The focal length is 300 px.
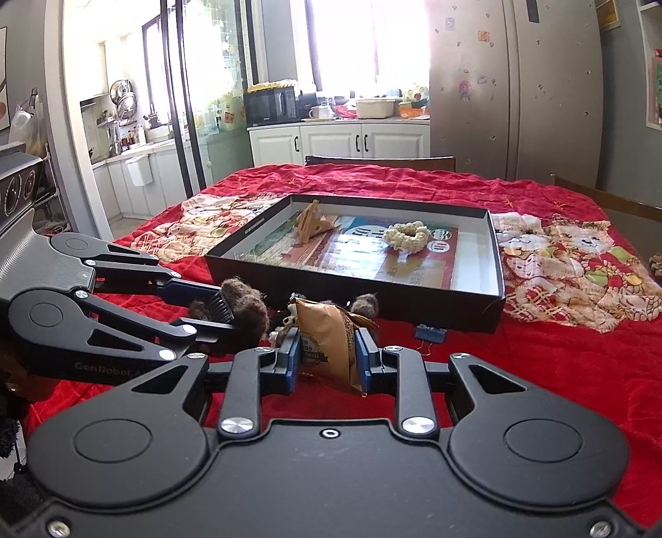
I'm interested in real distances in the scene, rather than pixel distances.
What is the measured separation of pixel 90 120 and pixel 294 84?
3004 mm

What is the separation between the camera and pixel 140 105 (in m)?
3.044

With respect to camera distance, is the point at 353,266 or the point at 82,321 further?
the point at 353,266

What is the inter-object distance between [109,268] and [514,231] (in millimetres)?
489

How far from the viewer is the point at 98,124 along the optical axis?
2.898 m

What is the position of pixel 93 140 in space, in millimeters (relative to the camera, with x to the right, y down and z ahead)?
(-3047, -1549, 2895)

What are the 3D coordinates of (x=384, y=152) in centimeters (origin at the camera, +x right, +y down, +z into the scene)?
(35.0, -67.6, 184.2)

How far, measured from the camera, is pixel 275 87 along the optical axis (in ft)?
6.285

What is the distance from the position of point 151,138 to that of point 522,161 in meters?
3.726

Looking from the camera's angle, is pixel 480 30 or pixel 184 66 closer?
pixel 480 30

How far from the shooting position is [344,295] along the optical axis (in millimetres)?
286

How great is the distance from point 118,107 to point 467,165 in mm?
3898

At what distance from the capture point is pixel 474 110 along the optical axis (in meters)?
1.204

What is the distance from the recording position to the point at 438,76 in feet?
3.911

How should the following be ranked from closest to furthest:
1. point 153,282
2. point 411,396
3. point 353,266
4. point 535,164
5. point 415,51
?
point 411,396 → point 153,282 → point 353,266 → point 535,164 → point 415,51

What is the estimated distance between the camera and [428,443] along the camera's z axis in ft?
0.166

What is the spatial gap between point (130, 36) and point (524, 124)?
14.402 ft

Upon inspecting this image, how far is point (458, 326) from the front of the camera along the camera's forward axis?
0.830 ft

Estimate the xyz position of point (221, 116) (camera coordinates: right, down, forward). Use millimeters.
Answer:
(-796, -1070, 2016)

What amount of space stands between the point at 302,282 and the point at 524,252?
11.43 inches

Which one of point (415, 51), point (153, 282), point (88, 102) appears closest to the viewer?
point (153, 282)

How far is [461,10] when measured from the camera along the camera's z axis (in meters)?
0.964

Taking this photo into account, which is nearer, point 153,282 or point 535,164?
point 153,282
